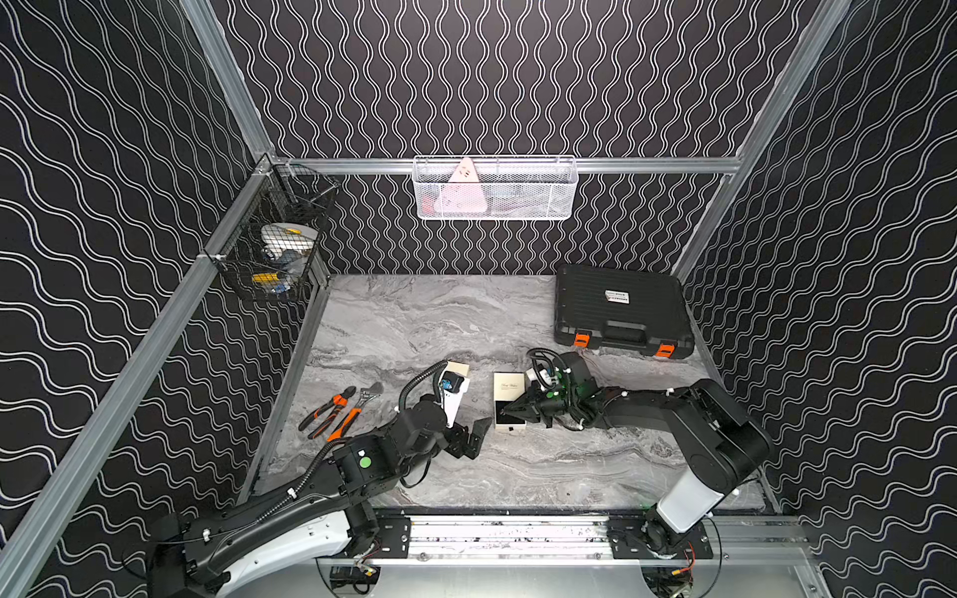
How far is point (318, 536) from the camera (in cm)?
59.5
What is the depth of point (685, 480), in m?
0.57
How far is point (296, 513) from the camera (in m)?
0.47
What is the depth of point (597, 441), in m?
0.89
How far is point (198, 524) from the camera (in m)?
0.45
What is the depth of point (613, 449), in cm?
88.1
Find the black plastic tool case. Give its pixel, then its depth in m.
(595, 308), 1.065 m
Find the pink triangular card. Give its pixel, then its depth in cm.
(465, 194), 87.8 cm
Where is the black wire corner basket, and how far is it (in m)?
(267, 249), 0.846 m
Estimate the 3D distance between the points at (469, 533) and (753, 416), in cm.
74.7
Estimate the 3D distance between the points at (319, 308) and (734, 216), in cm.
122.7
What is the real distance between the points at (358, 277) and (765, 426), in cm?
120.8
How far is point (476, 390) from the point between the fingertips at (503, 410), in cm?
11.7
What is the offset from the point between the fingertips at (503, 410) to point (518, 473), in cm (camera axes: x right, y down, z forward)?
3.2, 13.5, -3.3
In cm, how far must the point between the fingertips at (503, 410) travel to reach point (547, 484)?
18.7
